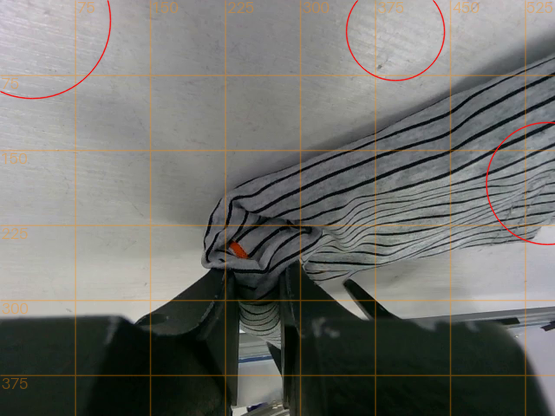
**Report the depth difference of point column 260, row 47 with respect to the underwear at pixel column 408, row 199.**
-0.043 m

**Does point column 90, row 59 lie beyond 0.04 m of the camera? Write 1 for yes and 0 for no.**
1

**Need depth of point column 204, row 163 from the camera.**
0.113 m

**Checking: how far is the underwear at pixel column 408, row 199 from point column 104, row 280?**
0.143 m

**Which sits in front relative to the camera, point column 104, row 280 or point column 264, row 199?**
Point column 264, row 199

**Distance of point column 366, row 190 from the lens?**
0.120 m

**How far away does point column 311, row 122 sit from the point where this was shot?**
0.108 m

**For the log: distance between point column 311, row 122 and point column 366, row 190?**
0.031 m

